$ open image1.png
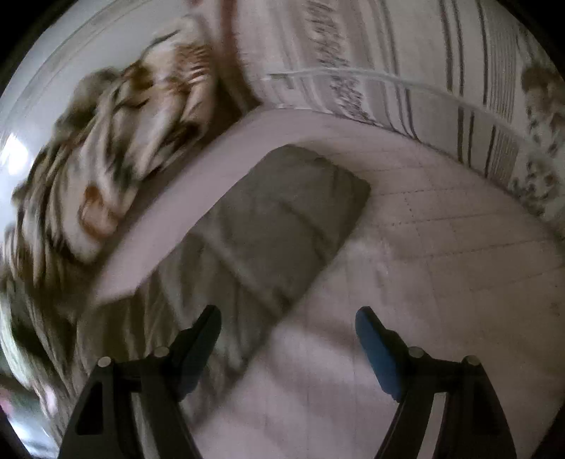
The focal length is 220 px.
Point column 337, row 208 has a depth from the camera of 17.9 centimetres.
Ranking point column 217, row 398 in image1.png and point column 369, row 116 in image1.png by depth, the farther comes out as point column 369, row 116 in image1.png.
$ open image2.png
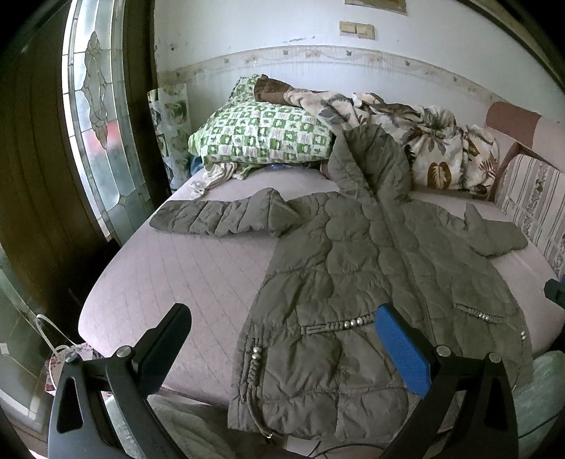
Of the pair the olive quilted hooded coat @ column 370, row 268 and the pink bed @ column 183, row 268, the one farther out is the pink bed.
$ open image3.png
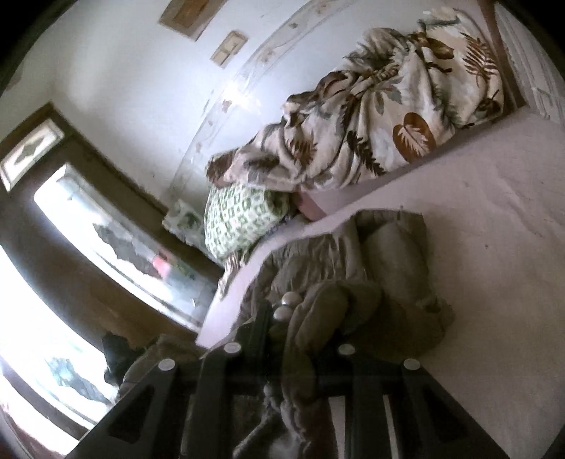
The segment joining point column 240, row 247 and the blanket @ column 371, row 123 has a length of 67.5 centimetres.
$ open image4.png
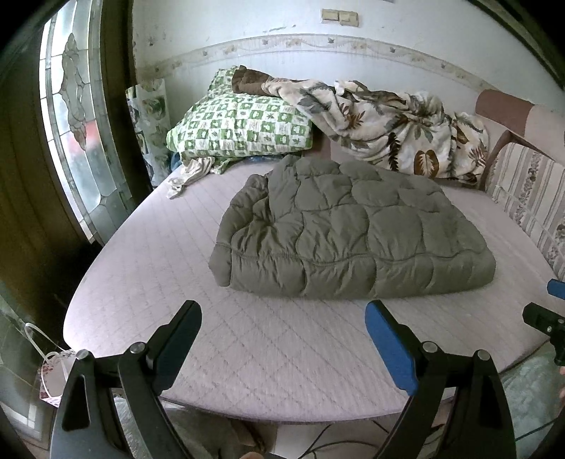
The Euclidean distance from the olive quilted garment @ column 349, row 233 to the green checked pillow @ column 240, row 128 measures 55.5 centimetres.
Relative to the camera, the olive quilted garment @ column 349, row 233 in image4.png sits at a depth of 28.0 centimetres.
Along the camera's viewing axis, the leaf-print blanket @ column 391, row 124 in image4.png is 63.7 centimetres out.
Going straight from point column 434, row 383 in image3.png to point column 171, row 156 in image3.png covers 139.2 centimetres.
